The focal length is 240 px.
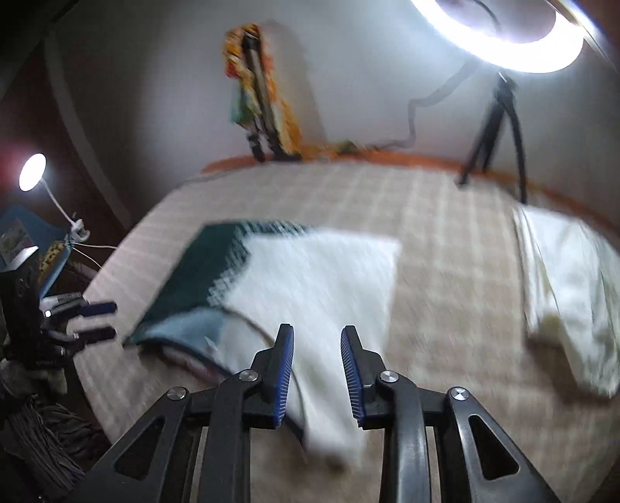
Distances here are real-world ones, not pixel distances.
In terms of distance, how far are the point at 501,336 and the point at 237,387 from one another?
23.3cm

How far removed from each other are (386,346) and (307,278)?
0.356 ft

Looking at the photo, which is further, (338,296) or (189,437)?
(338,296)

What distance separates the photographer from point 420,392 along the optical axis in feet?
0.22

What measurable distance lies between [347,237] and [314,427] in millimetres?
213

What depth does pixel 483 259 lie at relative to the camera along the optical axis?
0.761 ft

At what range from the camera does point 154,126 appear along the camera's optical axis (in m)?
0.58

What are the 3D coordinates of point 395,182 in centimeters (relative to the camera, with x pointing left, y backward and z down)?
(-14.1, -36.6, -14.3)

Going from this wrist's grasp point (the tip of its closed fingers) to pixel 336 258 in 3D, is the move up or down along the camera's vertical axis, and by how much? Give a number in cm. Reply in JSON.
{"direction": "up", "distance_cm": 4.6}

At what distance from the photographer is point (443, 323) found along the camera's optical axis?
20.2 centimetres

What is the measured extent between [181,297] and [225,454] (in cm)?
26.9

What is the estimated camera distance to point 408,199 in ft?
1.08

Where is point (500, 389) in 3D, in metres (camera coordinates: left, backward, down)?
(-0.166, -0.140, 0.108)

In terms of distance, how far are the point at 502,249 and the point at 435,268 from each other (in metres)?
0.11

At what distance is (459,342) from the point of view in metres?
0.18

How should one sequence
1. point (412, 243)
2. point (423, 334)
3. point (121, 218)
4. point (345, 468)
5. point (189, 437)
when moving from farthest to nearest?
point (121, 218) → point (412, 243) → point (423, 334) → point (345, 468) → point (189, 437)

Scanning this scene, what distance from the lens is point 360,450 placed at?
0.14m

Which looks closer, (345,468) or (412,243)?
(345,468)

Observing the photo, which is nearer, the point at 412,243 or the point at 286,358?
the point at 286,358

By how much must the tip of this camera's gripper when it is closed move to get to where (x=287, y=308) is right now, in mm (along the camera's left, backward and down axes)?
(26, -107, 5)

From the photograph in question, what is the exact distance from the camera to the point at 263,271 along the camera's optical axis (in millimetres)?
275

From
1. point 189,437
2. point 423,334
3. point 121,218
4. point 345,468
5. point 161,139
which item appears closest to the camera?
point 189,437

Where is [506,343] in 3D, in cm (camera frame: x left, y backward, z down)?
(-18.7, -16.4, 7.3)

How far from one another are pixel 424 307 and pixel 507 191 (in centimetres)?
30.3

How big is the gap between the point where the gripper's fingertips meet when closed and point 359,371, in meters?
0.05

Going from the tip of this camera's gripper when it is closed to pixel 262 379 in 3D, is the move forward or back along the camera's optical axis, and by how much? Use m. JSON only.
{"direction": "back", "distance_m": 0.052}

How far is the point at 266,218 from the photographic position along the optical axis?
1.197 feet
